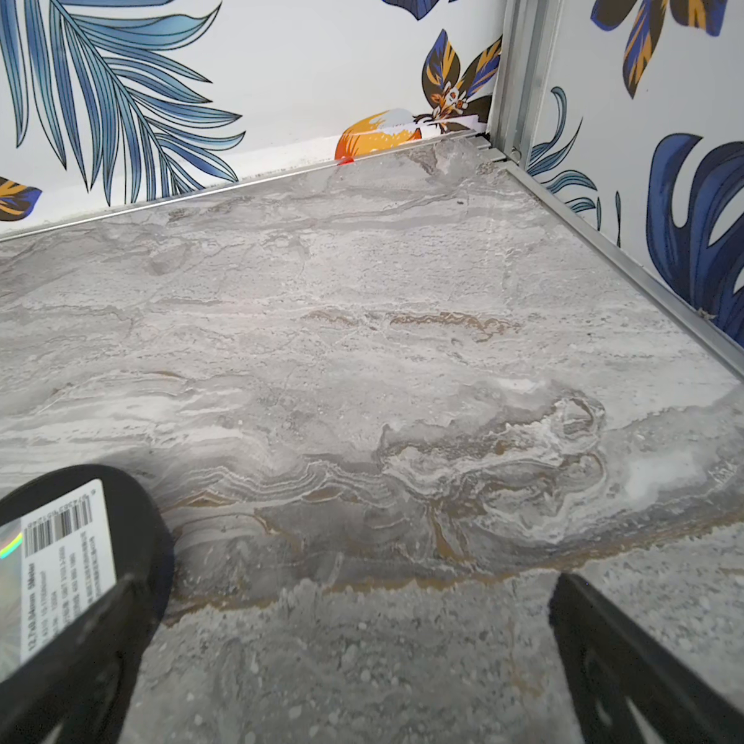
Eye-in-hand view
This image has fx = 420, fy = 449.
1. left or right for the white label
Left.
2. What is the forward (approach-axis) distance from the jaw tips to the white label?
Around 38 mm.
